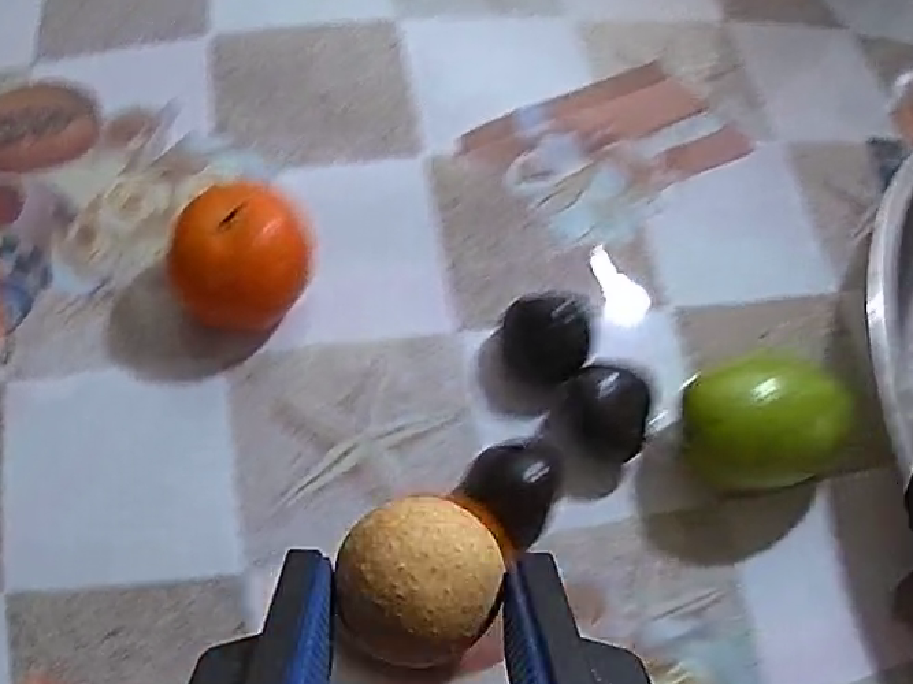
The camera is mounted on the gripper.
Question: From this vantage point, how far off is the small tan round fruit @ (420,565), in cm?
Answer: 11.5 cm

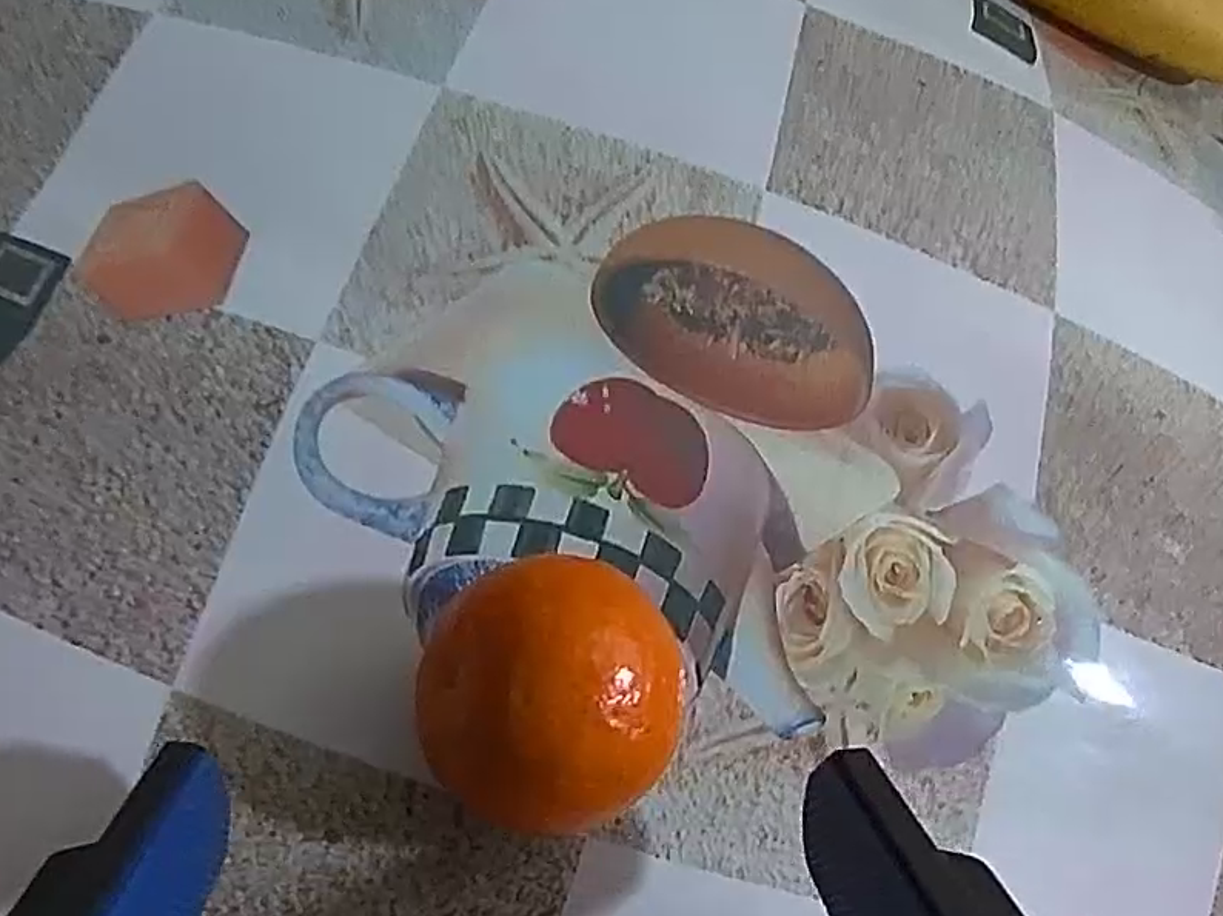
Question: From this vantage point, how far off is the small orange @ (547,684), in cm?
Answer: 10.9 cm

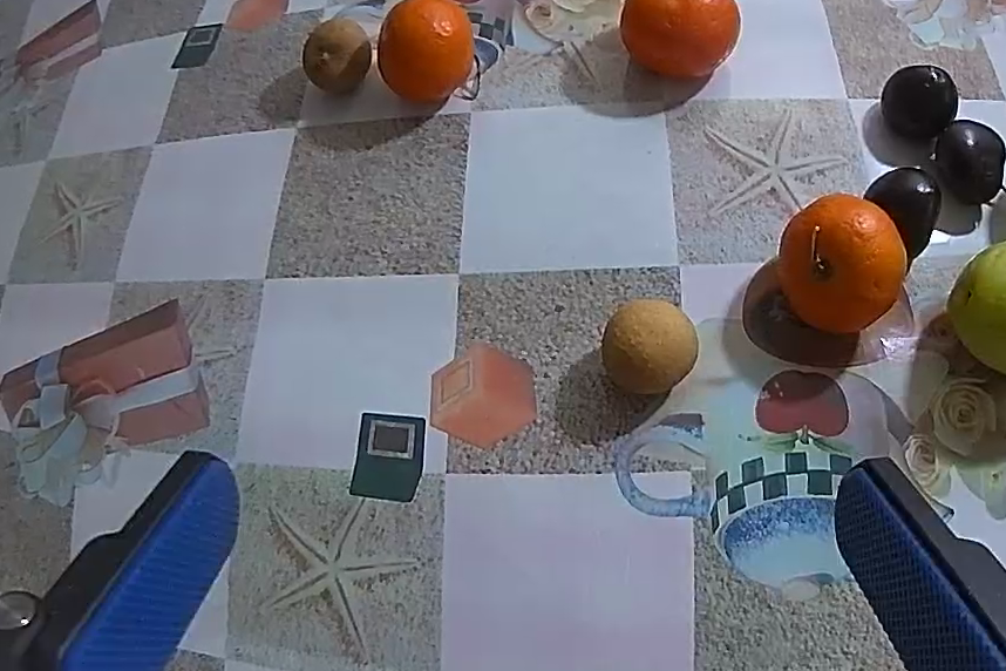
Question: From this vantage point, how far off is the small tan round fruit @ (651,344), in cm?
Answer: 18.0 cm

